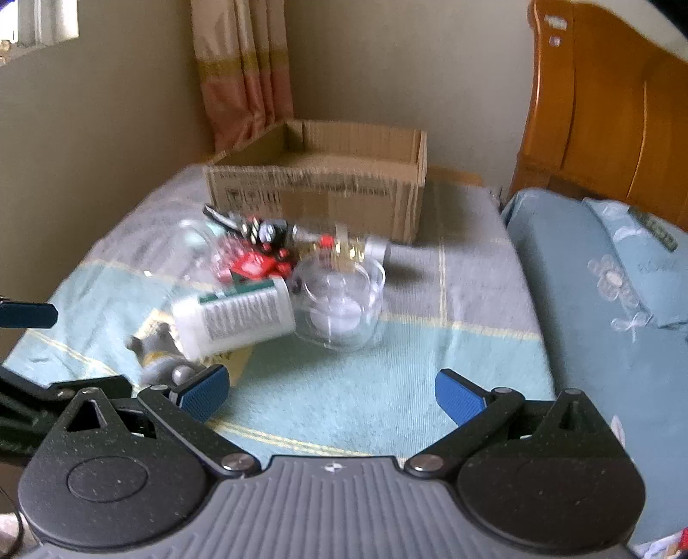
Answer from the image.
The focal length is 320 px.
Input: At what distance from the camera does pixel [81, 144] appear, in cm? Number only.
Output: 44.5
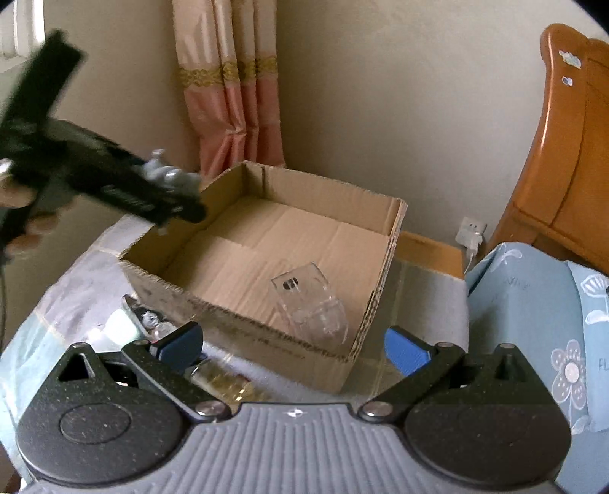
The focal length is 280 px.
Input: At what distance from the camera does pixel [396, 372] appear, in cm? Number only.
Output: 26.2
